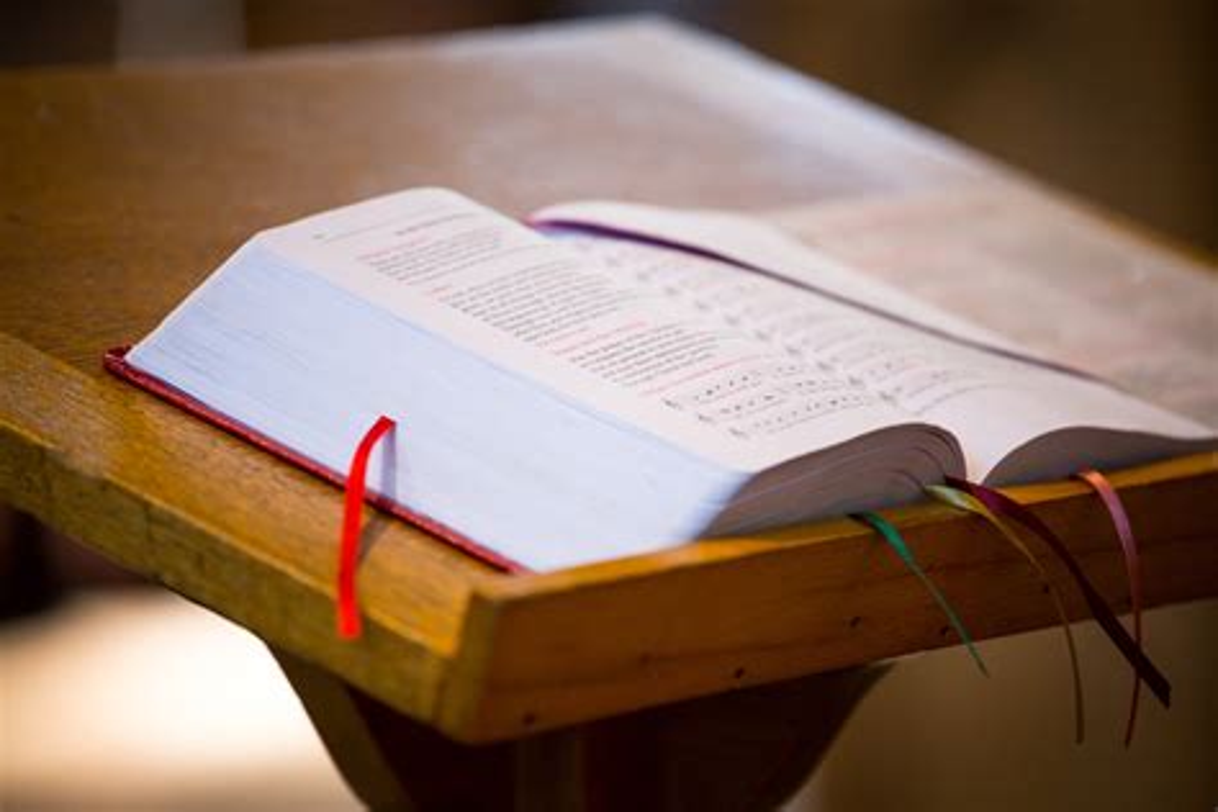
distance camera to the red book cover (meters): 1.27
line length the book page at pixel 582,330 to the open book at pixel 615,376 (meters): 0.04
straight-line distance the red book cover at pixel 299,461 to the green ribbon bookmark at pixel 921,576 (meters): 0.23
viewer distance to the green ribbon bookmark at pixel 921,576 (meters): 1.26
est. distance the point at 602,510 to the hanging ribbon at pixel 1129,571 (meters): 0.24
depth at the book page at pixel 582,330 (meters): 1.29
